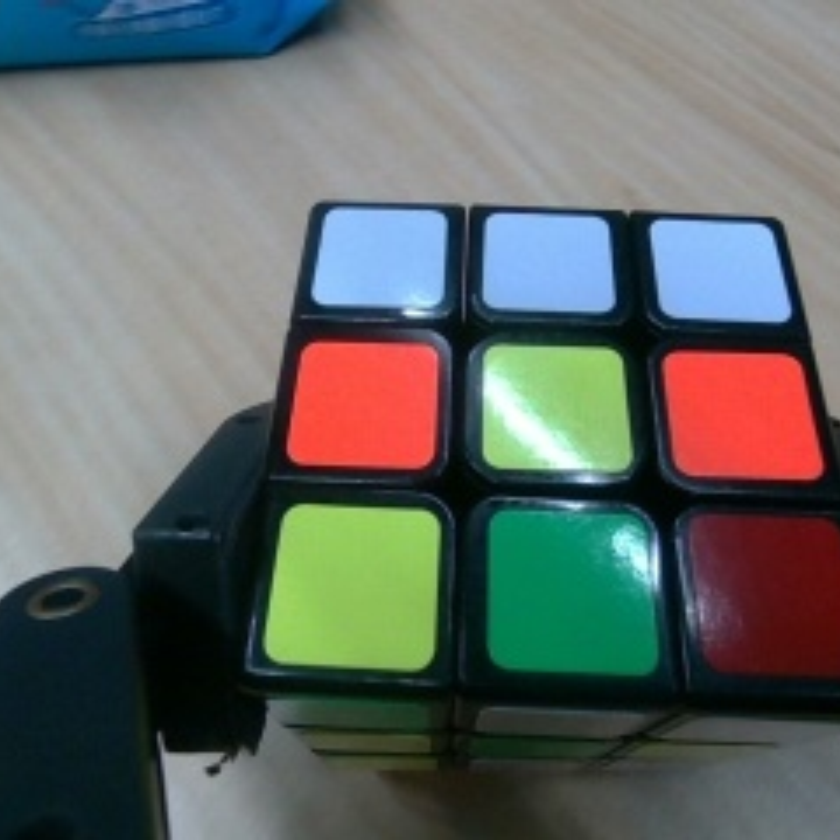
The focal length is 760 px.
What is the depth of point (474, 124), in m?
0.196
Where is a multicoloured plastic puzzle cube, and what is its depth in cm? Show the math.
Position in the image: (558, 593)
Edges: (267, 486), (838, 486)
Size in pixels = 838 - 267 = 571 px
True size ~ 5.6 cm
Distance = focal length * true size / size in pixels = 760 * 5.6 / 571 = 7.5 cm
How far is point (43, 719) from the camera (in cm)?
5.4
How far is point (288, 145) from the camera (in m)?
0.189
